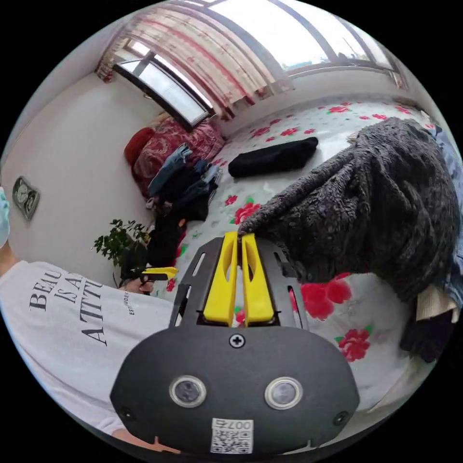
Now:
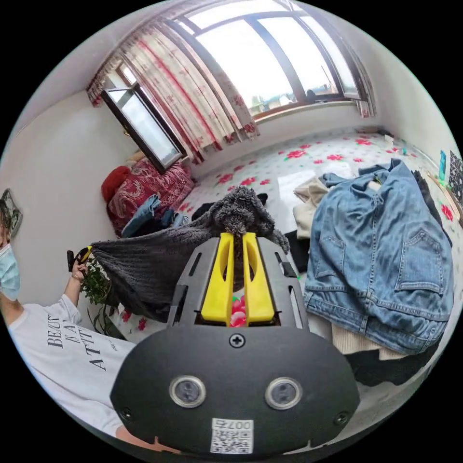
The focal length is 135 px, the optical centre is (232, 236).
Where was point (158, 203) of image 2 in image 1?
[189, 152]
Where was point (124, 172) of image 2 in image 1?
[148, 132]
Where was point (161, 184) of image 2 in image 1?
[189, 141]
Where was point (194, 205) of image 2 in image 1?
[227, 159]
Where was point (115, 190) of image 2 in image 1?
[140, 151]
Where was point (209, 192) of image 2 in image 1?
[244, 145]
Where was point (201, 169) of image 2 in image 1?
[231, 127]
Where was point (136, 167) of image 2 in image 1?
[160, 126]
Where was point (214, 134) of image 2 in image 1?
[244, 89]
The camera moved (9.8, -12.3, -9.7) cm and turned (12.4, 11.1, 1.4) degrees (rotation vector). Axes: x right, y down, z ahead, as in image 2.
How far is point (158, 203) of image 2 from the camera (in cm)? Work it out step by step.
Match in image 1: (189, 152)
Lens distortion: too large to triangulate
Depth ≈ 85.3 cm
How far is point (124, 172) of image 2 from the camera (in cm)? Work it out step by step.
Match in image 1: (148, 132)
Lens distortion: too large to triangulate
Depth ≈ 109.1 cm
